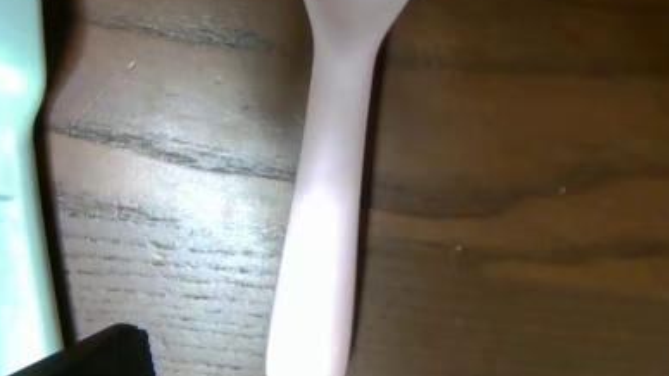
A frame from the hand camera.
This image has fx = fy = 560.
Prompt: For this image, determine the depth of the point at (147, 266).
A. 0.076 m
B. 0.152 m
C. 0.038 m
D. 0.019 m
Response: B. 0.152 m

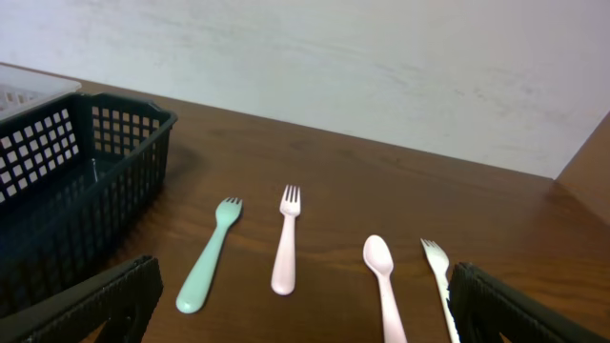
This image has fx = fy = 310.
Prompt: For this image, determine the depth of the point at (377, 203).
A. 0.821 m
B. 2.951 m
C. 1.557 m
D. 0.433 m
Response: D. 0.433 m

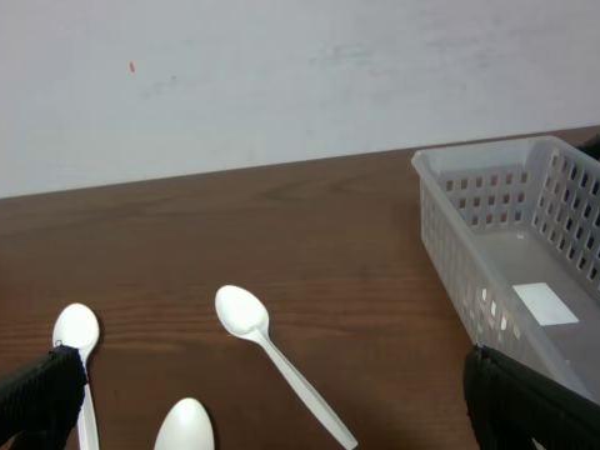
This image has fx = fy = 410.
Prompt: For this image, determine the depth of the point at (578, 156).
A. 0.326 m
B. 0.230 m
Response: A. 0.326 m

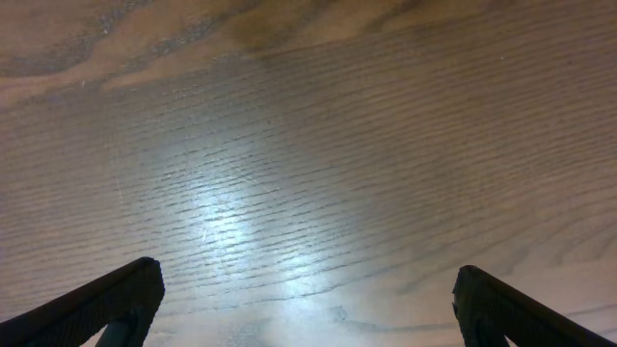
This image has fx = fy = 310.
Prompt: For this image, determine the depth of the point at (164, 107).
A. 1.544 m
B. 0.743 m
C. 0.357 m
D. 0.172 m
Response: D. 0.172 m

